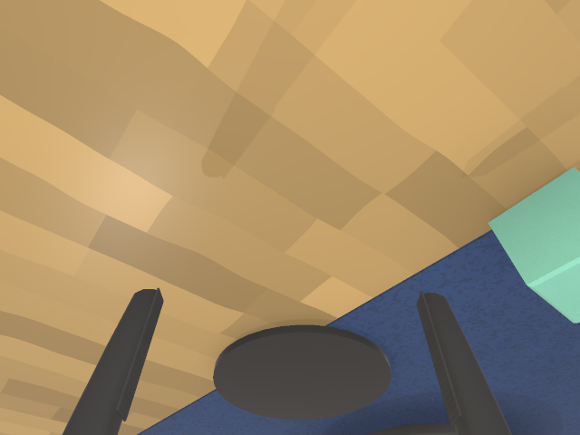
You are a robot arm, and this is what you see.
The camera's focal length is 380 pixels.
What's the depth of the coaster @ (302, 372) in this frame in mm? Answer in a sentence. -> The coaster @ (302, 372) appears at a camera distance of 198 mm.
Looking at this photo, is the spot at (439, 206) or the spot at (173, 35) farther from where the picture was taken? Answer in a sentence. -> Of the spot at (439, 206) and the spot at (173, 35), the one sitting further away is the spot at (439, 206).
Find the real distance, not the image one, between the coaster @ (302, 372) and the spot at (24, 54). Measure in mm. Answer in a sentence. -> A string stretched from the coaster @ (302, 372) to the spot at (24, 54) would measure 176 mm.
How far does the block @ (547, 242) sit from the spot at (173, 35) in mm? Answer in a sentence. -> The spot at (173, 35) and the block @ (547, 242) are 124 mm apart.
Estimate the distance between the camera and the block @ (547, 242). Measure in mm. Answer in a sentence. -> As far as I can tell, the block @ (547, 242) is 116 mm from the camera.
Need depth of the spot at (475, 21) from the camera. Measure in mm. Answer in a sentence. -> The distance between the lens and the spot at (475, 21) is 96 mm.
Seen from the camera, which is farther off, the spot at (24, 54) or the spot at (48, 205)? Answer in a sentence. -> As for the spot at (24, 54) and the spot at (48, 205), the farther away is the spot at (48, 205).
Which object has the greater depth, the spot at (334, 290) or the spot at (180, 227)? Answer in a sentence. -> Between the spot at (334, 290) and the spot at (180, 227), the more distant from the lens is the spot at (334, 290).
